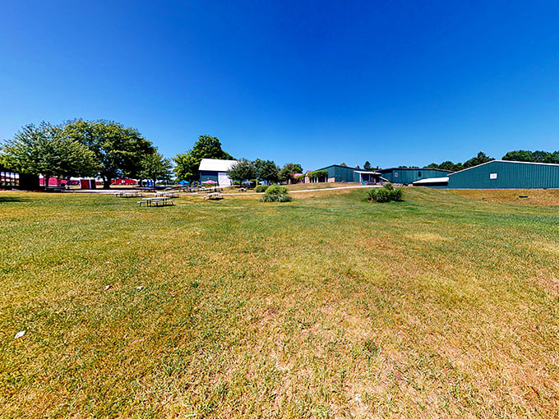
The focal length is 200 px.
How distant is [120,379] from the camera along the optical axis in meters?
1.94

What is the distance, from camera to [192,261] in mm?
4730

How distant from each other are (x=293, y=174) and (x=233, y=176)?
1065 inches

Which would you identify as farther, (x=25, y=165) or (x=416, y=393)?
(x=25, y=165)

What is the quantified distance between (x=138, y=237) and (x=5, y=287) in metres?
3.06

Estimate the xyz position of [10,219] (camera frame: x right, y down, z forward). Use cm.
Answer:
(-1067, 41, 780)

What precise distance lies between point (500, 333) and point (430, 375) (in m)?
1.44

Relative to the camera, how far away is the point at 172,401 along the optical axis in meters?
1.80

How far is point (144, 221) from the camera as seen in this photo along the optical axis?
28.9ft

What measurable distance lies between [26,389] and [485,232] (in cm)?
1170

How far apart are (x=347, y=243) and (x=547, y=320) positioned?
385cm

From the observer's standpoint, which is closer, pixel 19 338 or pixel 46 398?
pixel 46 398

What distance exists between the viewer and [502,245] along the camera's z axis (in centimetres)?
602

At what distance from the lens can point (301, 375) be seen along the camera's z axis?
208 cm

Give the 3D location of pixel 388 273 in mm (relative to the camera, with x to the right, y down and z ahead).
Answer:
(2342, 1388, 4230)

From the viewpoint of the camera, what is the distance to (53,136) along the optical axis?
23.9 meters

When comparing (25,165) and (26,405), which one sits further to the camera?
(25,165)

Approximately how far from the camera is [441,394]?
1.87 metres

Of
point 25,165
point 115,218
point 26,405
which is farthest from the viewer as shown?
point 25,165

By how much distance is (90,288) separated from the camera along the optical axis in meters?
3.46

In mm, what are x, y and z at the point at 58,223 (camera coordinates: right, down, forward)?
(-8476, 552, 7555)

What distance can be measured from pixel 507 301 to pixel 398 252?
2.29 metres

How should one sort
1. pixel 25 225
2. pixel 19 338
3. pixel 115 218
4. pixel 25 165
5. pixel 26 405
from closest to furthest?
pixel 26 405
pixel 19 338
pixel 25 225
pixel 115 218
pixel 25 165
